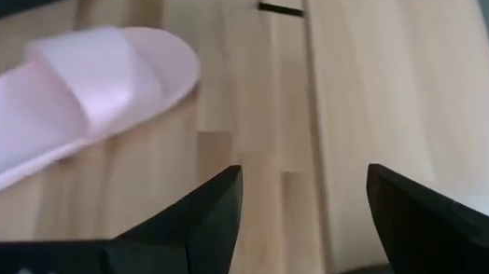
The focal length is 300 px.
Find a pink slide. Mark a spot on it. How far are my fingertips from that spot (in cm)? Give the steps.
Where the fingertips would meet: pixel (309, 177), depth ~ 10.9 cm
Pink slide: pixel (101, 77), depth ~ 25.1 cm
Forward = object depth - fingertip depth = 25.1 - 10.9 = 14.2 cm
Right of the fingertips ~ -16.0 cm
Down from the fingertips ~ -5.9 cm
Distance = sqrt(forward**2 + right**2 + down**2) = sqrt(14.2**2 + (-16.0)**2 + (-5.9)**2) = 22.2 cm
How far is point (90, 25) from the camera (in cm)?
32.1
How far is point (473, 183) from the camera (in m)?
0.232
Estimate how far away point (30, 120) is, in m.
0.249
